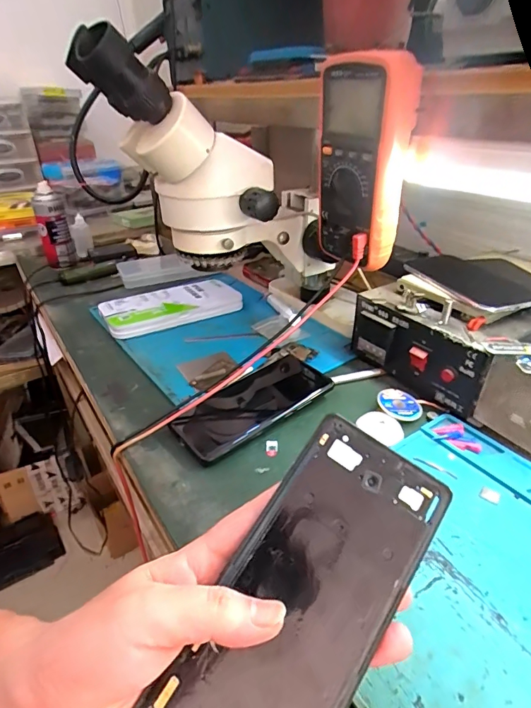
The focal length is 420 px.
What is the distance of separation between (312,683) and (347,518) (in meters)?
0.070

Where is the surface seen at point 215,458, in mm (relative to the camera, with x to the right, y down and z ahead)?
(-45, 94, 383)

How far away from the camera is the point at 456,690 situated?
0.763ft

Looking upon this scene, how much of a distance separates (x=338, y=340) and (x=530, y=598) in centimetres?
34.9

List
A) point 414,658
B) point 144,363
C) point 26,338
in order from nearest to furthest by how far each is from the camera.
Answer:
point 414,658
point 144,363
point 26,338

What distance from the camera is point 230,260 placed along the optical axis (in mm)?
500

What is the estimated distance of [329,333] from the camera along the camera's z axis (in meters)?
0.569

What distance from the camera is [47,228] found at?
2.582 ft

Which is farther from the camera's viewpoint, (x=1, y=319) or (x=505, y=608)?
(x=1, y=319)

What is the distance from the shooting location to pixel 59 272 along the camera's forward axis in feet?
2.528

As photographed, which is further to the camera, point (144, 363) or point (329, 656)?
point (144, 363)

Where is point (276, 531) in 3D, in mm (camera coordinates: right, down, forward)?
(5, 86, 206)

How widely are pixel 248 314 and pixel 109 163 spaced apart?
69.8cm

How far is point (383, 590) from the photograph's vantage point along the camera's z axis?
0.643 ft

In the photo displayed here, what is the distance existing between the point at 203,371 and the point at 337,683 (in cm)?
35.5

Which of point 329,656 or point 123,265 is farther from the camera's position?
point 123,265

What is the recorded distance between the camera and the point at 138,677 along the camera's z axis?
0.169 metres

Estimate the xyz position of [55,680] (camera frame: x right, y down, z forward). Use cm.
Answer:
(-8.5, 13.2, 17.2)

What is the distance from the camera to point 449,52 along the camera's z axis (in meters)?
0.348

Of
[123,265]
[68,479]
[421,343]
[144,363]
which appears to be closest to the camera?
[421,343]

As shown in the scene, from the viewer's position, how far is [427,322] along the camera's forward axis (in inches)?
16.79

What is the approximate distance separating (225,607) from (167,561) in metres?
0.043

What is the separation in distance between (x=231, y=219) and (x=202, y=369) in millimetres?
175
